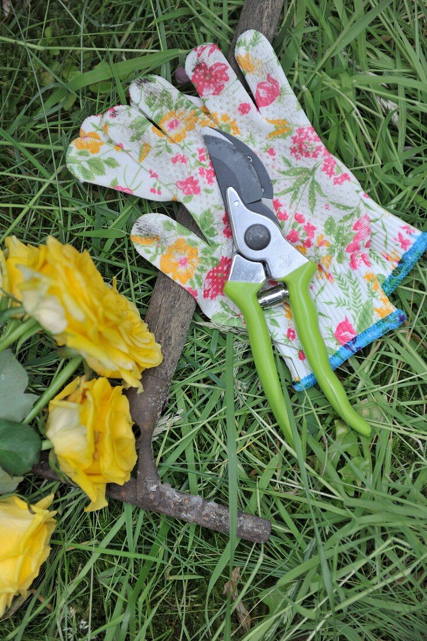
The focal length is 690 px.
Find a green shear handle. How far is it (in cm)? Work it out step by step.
Position in the image: (307, 343)
Opposite edges: (258, 284), (363, 435)
Size in the image = √((363 - 258)² + (435 - 284)²) = 184 px
Real size ≈ 11.1 cm
Distance from the camera = focal length · real size / size in the image = 690 · 11.1 / 184 = 41.6 cm
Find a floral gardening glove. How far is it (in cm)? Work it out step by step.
Position in the image: (196, 191)
Opposite edges: (106, 114), (337, 363)
Size in the image = √((337 - 106)² + (363 - 114)²) = 340 px
Real size ≈ 21.6 cm
Distance from the camera = focal length · real size / size in the image = 690 · 21.6 / 340 = 43.8 cm
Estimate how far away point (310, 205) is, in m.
0.439
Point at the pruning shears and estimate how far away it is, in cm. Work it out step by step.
Position in the image: (271, 264)
Opposite edges: (215, 129), (363, 434)
Size in the image = √((363 - 215)² + (434 - 129)²) = 339 px
Real size ≈ 20.6 cm
Distance from the camera = focal length · real size / size in the image = 690 · 20.6 / 339 = 41.9 cm
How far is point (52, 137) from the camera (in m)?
0.452
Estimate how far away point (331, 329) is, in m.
0.436
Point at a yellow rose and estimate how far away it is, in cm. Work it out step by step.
Position in the image: (92, 436)
Opposite edges: (82, 379), (103, 506)
Size in the image = √((103 - 82)² + (506 - 379)²) = 129 px
Real size ≈ 6.7 cm
Distance from the camera = focal length · real size / size in the image = 690 · 6.7 / 129 = 35.8 cm
